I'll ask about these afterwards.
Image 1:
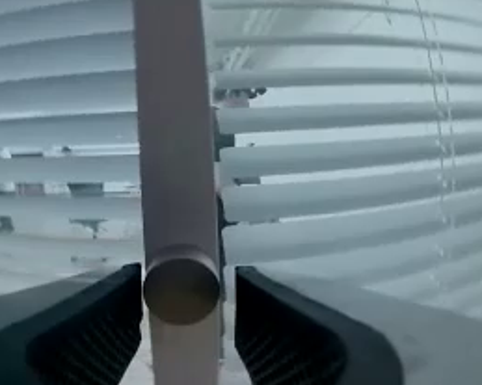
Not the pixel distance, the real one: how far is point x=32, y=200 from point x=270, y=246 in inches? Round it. 5 in.
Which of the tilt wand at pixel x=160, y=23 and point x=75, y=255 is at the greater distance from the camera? Point x=75, y=255.
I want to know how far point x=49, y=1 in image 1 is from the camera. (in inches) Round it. 4 in.
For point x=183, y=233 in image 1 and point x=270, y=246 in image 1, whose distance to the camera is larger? Point x=270, y=246 in image 1.
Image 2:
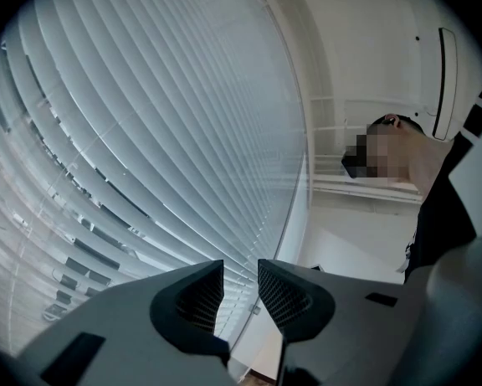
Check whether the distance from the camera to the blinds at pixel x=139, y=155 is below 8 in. Yes.
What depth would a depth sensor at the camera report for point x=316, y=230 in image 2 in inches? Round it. 59 in.
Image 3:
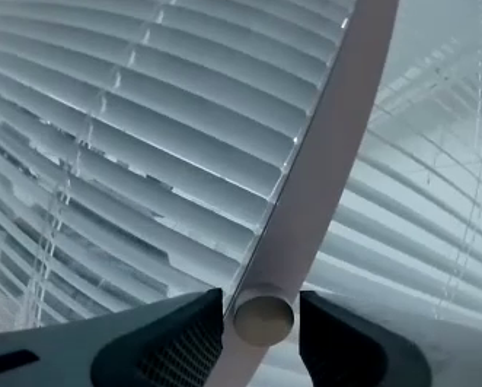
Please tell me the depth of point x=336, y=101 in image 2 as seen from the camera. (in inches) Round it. 45 in.
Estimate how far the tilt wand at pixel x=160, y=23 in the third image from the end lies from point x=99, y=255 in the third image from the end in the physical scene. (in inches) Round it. 5 in.
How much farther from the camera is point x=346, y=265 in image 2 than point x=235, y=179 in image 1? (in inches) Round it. 36 in.
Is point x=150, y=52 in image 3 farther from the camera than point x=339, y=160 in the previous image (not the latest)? No.
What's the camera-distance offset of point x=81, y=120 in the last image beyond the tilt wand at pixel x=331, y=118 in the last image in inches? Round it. 1 in.
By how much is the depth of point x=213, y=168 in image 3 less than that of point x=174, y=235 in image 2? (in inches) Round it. 1 in.
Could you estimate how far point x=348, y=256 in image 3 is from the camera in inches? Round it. 5 in.
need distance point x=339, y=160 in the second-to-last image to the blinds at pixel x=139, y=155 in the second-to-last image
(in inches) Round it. 83 in.
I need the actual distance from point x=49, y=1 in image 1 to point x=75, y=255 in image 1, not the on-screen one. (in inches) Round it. 6 in.
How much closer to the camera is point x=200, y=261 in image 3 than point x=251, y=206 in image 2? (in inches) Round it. 7 in.
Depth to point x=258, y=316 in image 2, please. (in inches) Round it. 14 in.
